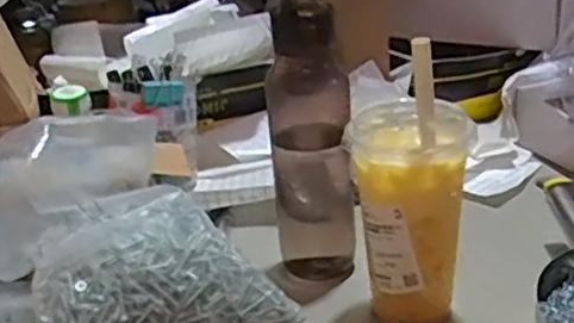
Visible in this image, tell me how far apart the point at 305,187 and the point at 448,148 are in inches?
6.35

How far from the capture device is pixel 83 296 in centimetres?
51.0

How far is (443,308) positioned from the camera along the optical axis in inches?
22.17

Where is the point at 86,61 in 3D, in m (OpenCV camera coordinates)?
(-0.222, -0.111, 0.863)

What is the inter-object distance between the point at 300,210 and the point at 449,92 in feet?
1.293

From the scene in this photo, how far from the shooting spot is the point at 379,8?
918mm

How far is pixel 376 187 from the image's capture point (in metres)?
0.521

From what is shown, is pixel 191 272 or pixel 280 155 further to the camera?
pixel 280 155

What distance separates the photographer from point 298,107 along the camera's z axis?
1.984 feet

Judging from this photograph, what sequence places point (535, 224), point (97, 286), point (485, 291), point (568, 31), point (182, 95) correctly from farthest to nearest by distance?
point (568, 31)
point (182, 95)
point (535, 224)
point (485, 291)
point (97, 286)

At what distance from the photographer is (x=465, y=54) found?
983 mm

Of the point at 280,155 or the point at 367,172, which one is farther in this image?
the point at 280,155

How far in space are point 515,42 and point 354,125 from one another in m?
0.495

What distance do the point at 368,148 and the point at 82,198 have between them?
0.727ft

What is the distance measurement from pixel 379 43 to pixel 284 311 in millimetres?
462

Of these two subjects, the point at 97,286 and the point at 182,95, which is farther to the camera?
the point at 182,95

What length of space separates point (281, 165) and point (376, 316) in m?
0.148

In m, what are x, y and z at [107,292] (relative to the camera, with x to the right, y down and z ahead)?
(-0.120, 0.088, 0.510)

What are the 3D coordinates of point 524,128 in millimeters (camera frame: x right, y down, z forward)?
(270, -38, 842)

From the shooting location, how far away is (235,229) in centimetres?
74.2

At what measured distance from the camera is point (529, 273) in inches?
24.86

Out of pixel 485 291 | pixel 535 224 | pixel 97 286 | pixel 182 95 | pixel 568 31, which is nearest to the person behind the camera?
pixel 97 286

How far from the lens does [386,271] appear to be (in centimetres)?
54.7
